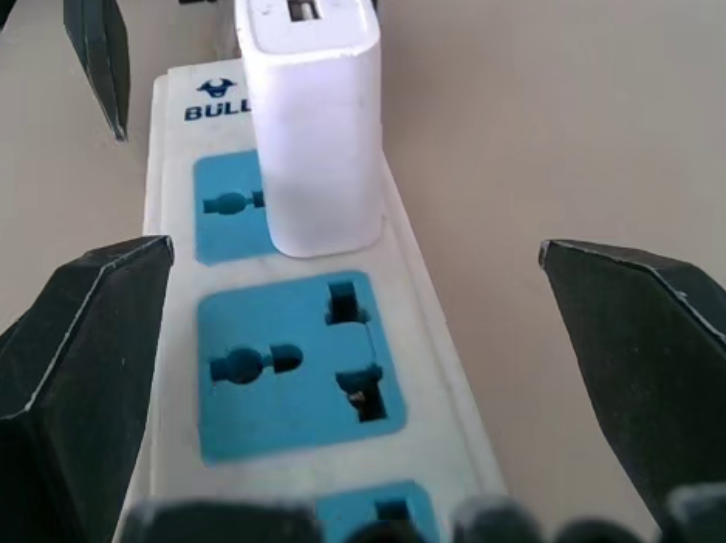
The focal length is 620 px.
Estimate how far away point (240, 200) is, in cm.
13.9
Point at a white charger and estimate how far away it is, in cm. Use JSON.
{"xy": [304, 105], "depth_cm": 10.8}
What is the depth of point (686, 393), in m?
0.069
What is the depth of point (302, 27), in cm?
11.0
